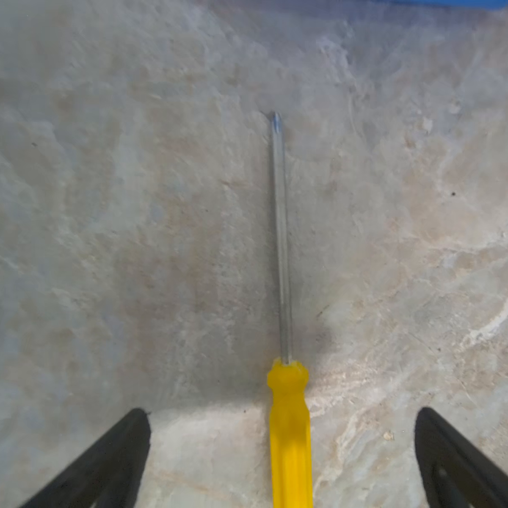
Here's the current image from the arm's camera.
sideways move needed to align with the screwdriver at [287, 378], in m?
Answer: right: 0.002 m
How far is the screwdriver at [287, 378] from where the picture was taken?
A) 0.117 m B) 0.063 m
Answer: A
